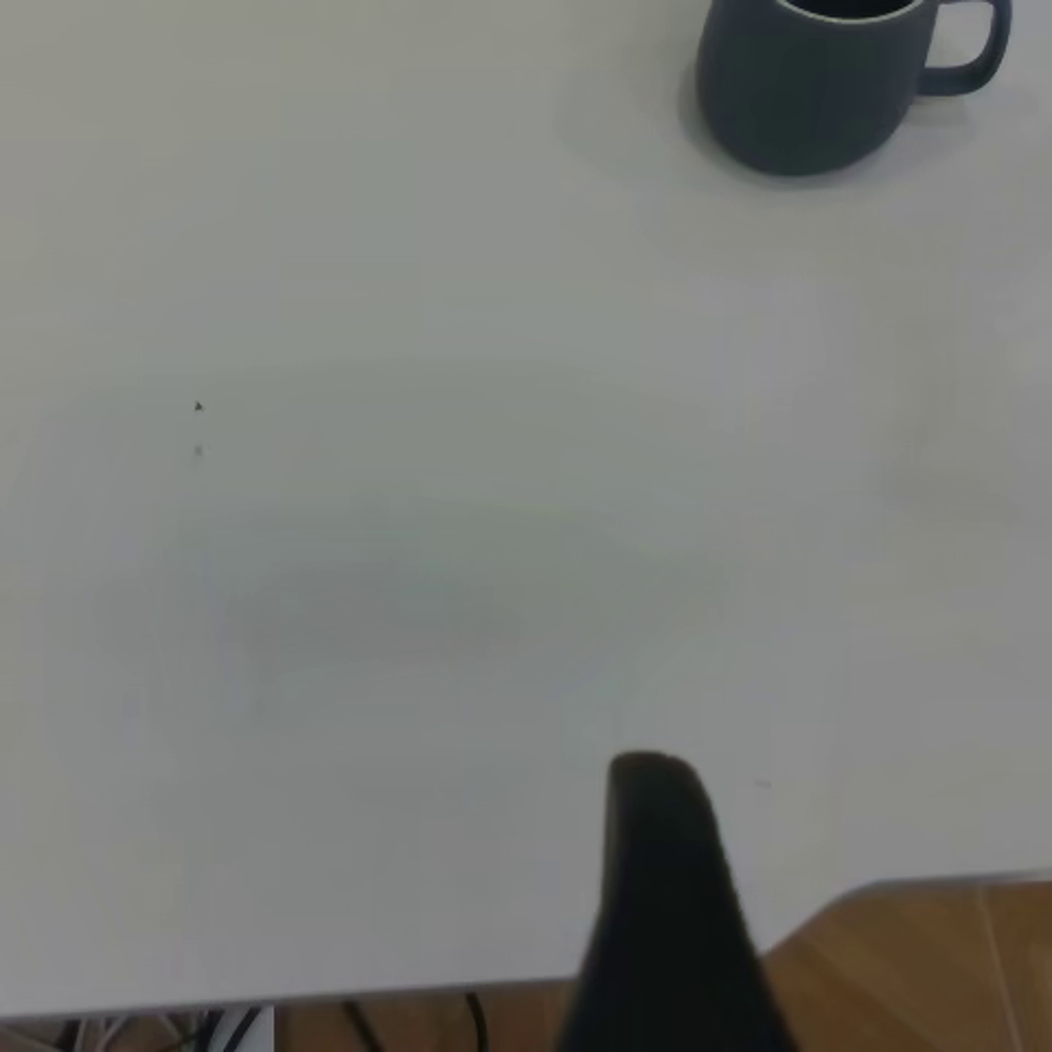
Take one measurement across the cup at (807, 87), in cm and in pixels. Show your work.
Actual span ~ 12.5 cm
Edge pixels: (698, 87), (978, 87)
Apparent span = 978 - 698 = 280 px
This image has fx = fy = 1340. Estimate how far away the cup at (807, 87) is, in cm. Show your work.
Depth = focal length * actual span / apparent span = 1340 * 12.5 / 280 = 59.8 cm
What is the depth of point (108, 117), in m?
0.630
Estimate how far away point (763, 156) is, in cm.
59.7
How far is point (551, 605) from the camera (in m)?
0.512
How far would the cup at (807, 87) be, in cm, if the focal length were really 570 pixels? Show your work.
Depth = focal length * actual span / apparent span = 570 * 12.5 / 280 = 25.4 cm
